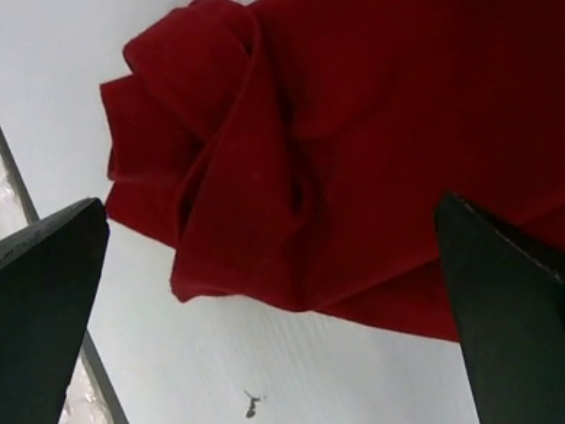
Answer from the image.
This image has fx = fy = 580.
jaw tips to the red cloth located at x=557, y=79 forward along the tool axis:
2.8 cm
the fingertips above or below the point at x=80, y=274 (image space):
above
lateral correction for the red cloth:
right
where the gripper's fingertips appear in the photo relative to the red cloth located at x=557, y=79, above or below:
below
